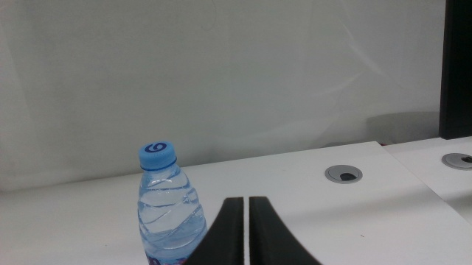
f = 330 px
<question>In terms of the image's left and right, which way does the bottle go to reach the small grey round grommet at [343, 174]?</question>
<answer>right</answer>
<question>Is the blue cap at [158, 157] narrow enough to fit between gripper fingers that open to 4 centimeters? Answer yes or no.</question>
<answer>yes</answer>
<question>To bring the blue cap at [158, 157] to the small grey round grommet, should the robot move it toward the left or the right side of the image?</question>
<answer>right</answer>
<question>In comparison to the small grey round grommet, how is the blue cap at [158, 157] placed relative to the camera: closer or farther?</question>
<answer>closer</answer>
<question>When the bottle is moved to the small grey round grommet, is the motion up or down in the image?</question>
<answer>up</answer>
<question>To put the blue cap at [158, 157] at the bottle, which way in the frame must it move? Answer with up or down.</question>
<answer>down</answer>
<question>Thinking about the bottle, would the small grey round grommet need to go farther away from the camera or closer to the camera to end up in the same spot?</question>
<answer>closer</answer>
